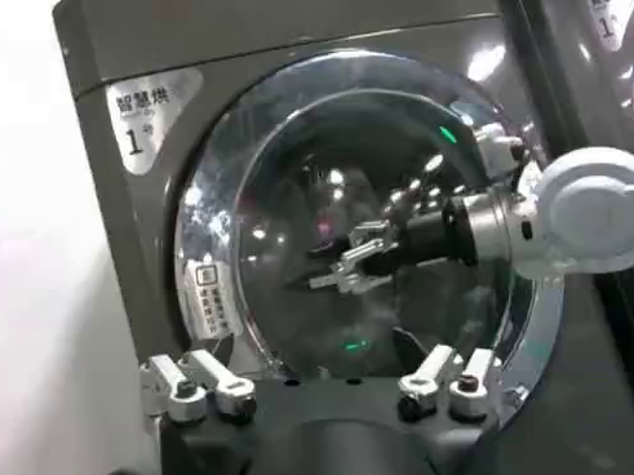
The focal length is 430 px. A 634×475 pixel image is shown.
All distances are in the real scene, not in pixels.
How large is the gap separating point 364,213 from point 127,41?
1.257 ft

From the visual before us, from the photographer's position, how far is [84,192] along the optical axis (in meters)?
1.336

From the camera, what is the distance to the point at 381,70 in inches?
23.05

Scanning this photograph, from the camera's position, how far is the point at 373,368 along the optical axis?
56.8 centimetres

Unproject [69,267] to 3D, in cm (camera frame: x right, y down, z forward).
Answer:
(-77.6, 9.5, 129.0)

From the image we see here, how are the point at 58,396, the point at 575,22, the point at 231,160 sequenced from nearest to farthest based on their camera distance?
1. the point at 231,160
2. the point at 575,22
3. the point at 58,396

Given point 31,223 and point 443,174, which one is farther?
point 31,223

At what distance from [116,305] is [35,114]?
26.60 inches

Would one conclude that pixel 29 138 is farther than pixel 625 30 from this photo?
Yes

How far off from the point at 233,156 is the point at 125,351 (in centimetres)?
102.0

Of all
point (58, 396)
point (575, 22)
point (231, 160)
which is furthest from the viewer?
point (58, 396)

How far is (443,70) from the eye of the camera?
2.023 ft

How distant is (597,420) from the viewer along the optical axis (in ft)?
2.148

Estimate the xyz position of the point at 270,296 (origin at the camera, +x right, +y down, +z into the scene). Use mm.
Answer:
(-61, 77, 553)

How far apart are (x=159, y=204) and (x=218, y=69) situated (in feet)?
0.643

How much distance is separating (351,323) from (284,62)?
0.364m

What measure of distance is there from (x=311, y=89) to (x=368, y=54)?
99 millimetres

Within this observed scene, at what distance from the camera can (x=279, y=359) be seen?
520 millimetres

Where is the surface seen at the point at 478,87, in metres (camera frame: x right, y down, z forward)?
(0.249, -0.233, 0.673)

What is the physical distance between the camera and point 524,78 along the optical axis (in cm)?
71.2

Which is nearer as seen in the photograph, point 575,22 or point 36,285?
point 575,22

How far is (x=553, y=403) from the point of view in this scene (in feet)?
2.101

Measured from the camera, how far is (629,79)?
0.722 metres
